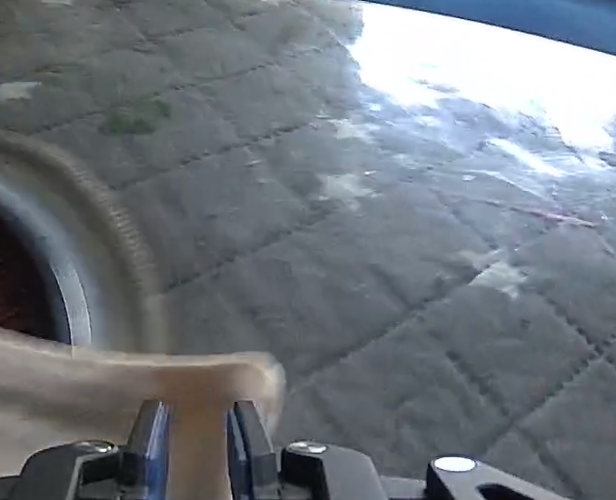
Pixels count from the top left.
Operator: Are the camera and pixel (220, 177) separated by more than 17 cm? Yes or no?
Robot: yes
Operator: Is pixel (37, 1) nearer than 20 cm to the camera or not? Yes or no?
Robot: no
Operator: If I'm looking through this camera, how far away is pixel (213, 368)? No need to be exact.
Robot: 20 cm
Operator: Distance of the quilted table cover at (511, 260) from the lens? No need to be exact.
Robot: 27 cm
